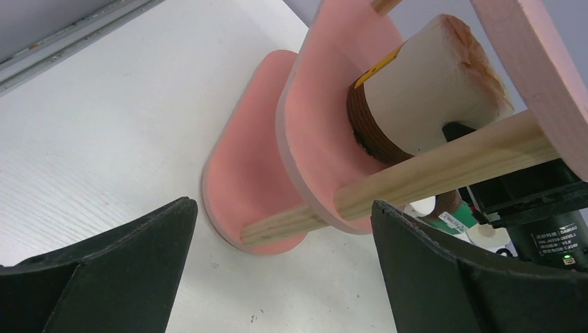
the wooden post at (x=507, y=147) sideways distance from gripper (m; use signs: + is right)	0.12
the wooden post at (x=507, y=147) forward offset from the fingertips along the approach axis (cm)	3
